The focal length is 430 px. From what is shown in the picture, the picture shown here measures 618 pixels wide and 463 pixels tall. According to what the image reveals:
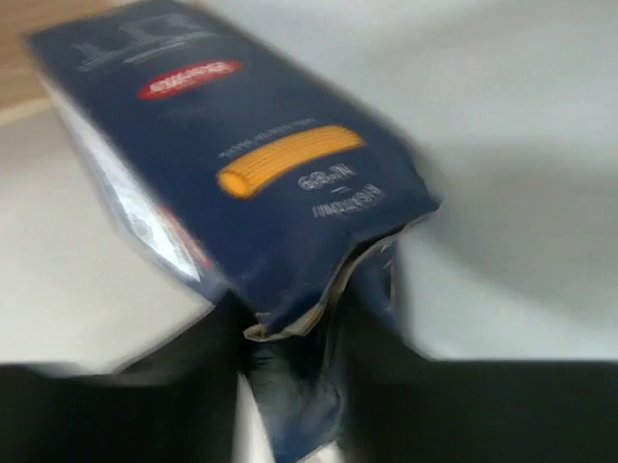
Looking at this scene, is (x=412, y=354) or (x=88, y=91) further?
(x=88, y=91)

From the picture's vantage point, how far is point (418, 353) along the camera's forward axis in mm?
79

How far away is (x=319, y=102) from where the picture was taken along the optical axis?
136 millimetres

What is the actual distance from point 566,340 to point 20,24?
16.71 inches

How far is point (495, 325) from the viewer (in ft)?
0.498

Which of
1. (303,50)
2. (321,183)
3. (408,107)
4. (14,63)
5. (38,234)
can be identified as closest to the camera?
(321,183)

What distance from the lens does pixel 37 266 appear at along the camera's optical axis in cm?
46.0

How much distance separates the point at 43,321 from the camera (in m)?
0.468

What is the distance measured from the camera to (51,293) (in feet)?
1.541

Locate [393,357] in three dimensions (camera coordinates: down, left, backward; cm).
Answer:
(2.3, -1.6, -8.0)

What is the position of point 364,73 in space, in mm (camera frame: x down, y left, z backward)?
(-54, -19, -144)

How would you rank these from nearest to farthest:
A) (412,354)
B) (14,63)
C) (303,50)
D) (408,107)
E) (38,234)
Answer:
(412,354) → (408,107) → (303,50) → (14,63) → (38,234)

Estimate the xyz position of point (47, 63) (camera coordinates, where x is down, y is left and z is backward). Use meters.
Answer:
(-0.063, 0.098, -0.159)

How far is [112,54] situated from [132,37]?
0.044ft

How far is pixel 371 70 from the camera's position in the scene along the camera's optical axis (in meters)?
0.141

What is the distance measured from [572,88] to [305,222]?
6.6 cm

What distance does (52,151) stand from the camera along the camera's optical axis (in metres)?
0.454

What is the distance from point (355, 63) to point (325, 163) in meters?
0.050

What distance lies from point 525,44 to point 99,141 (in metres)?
0.123

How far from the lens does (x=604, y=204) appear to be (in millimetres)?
97

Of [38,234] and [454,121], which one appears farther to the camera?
[38,234]

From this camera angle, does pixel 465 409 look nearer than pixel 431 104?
Yes

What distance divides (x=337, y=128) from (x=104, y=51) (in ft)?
0.315
